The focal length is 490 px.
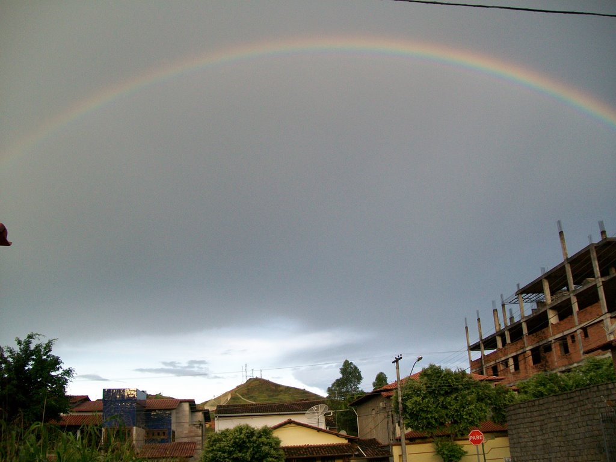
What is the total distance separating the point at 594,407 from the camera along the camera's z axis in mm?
18656

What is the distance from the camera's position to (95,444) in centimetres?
741

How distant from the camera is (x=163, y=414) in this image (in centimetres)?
5450

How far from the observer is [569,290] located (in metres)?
54.0

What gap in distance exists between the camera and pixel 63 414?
1909 inches

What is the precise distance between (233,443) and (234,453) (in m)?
0.73

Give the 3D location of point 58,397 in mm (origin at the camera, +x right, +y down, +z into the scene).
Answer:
(-22035, 14699, 43688)

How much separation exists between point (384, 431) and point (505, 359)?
88.0 feet

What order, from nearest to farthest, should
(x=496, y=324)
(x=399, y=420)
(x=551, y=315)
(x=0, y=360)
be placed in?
(x=0, y=360) < (x=399, y=420) < (x=551, y=315) < (x=496, y=324)

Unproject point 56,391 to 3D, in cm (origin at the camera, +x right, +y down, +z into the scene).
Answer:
(-2245, 1433, 4419)

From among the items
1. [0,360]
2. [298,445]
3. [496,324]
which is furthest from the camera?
[496,324]

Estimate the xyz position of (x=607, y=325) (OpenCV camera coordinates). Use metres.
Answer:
(28.93, 9.10, 47.78)

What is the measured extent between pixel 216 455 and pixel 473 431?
788 inches

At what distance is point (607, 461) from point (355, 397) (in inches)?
2311

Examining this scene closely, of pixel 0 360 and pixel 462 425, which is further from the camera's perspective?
pixel 462 425

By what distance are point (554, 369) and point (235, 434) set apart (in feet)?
128

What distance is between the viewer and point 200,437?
56.6 meters

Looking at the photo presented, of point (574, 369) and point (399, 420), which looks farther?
point (574, 369)

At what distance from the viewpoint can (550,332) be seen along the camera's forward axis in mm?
58062

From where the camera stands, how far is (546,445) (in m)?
22.0

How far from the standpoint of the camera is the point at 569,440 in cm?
2028

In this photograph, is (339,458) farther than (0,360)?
Yes

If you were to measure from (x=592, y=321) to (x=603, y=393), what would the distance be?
37372mm
